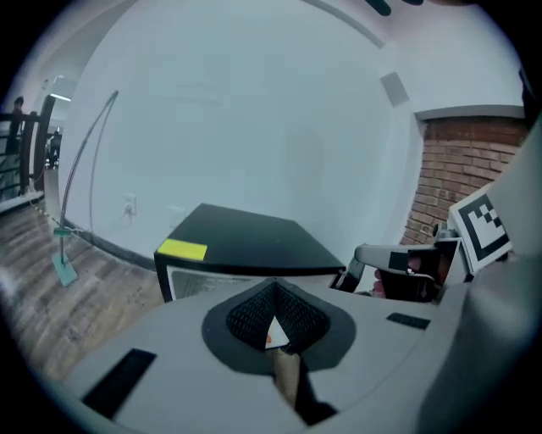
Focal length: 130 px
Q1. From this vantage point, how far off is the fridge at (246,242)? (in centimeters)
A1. 27.3

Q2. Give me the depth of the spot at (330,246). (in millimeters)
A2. 680

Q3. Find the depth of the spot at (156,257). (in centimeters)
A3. 15.2

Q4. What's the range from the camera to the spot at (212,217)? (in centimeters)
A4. 34.5

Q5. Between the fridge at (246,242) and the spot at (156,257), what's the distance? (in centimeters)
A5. 17.3

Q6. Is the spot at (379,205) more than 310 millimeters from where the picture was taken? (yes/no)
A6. yes

